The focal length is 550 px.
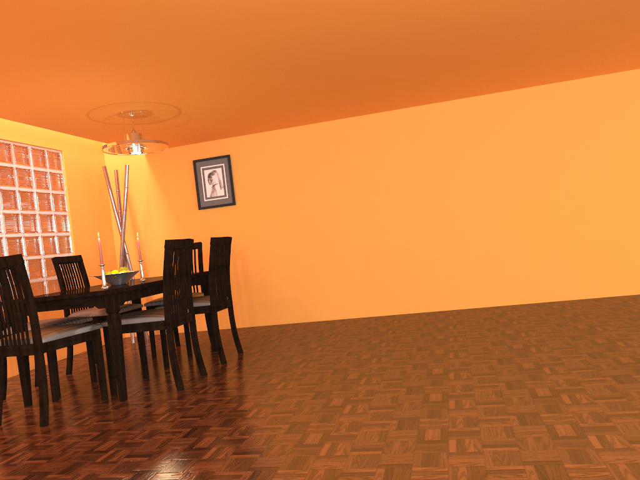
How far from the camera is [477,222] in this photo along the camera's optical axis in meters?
4.52

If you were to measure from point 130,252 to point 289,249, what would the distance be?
61.6 inches

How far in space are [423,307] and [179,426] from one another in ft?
9.04

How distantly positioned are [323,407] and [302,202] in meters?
2.73

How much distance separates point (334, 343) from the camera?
3737 mm

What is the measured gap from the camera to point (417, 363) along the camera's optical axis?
114 inches

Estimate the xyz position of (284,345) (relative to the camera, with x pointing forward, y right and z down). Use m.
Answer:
(3.88, -0.25, 0.74)

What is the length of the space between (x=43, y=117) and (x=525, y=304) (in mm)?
3794

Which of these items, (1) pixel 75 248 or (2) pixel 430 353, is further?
(1) pixel 75 248

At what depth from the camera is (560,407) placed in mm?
1997

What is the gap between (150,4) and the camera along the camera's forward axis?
2.21 m

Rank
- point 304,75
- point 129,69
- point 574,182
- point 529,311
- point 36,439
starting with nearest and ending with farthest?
point 36,439
point 129,69
point 304,75
point 529,311
point 574,182

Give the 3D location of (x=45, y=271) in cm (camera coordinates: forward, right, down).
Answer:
(438, -216, 25)

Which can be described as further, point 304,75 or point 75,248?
point 75,248

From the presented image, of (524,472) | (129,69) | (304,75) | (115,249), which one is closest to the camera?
(524,472)

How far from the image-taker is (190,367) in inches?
137

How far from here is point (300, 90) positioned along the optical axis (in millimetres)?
3725

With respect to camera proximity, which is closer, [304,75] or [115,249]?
[304,75]

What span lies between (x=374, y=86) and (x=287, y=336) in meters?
1.95

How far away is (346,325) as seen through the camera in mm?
4447

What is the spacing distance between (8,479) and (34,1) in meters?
1.73

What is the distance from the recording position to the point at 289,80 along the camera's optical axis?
347 centimetres

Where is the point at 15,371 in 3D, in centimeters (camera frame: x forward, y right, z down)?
(395, -217, 94)
